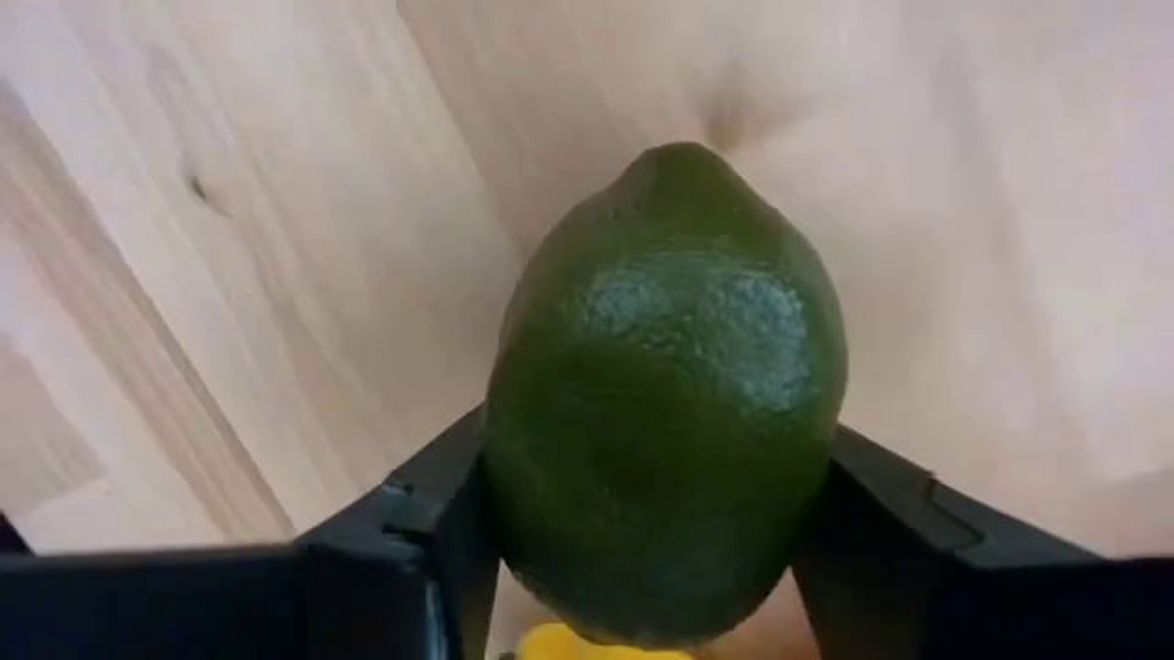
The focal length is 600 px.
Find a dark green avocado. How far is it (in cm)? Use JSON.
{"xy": [664, 396], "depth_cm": 7.0}
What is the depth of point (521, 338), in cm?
7.8
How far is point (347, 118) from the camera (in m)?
0.132
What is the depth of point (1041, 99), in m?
0.112
